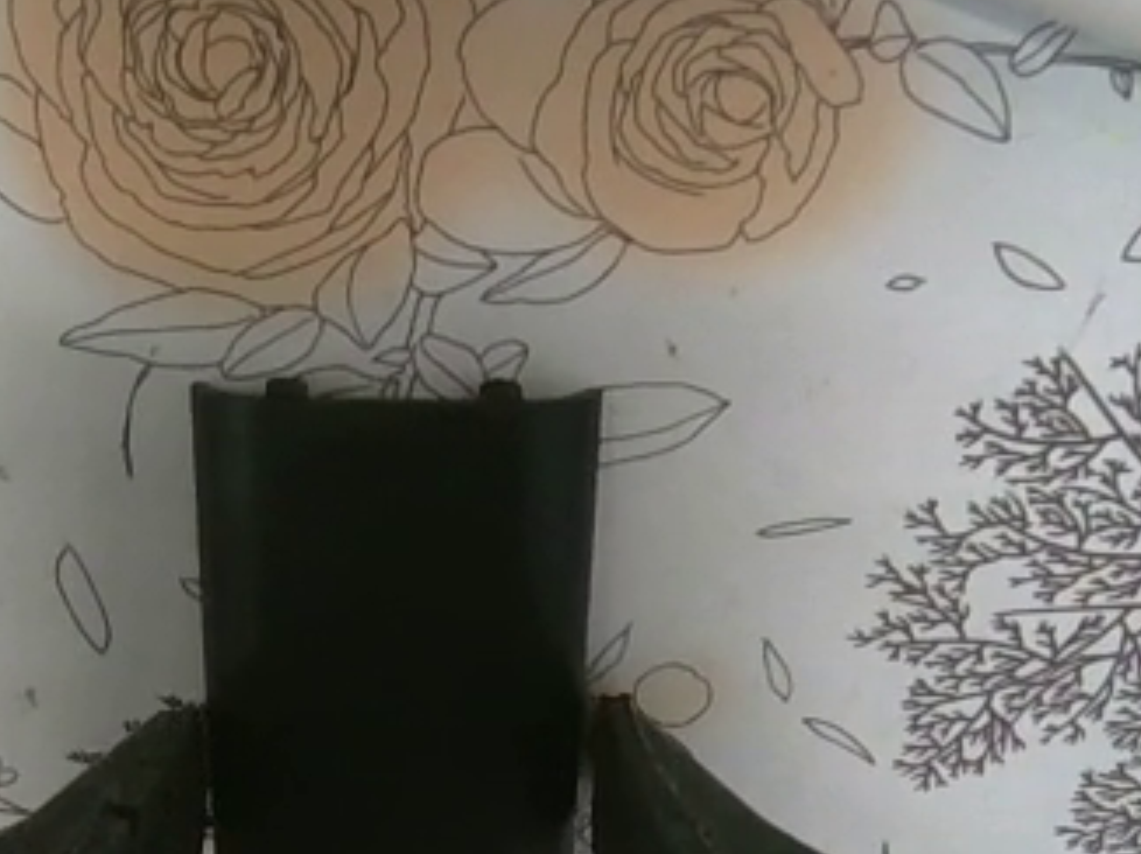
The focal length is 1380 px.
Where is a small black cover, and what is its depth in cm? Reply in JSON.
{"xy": [390, 544], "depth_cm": 13.3}
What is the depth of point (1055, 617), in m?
0.143
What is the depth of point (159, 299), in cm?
13.0
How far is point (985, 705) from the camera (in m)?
0.148
